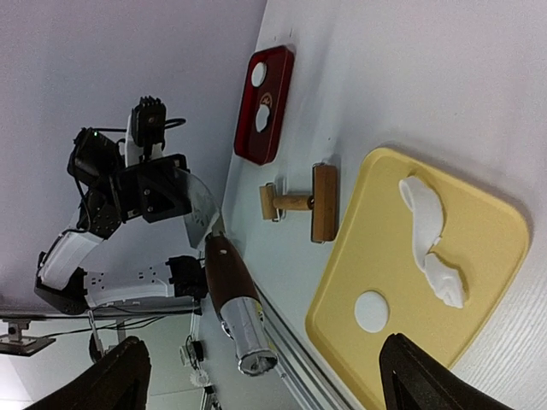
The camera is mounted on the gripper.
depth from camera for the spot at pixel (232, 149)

roughly 0.757 metres

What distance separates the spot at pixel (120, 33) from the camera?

roughly 0.509 metres

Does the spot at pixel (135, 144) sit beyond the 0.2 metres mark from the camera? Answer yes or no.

yes

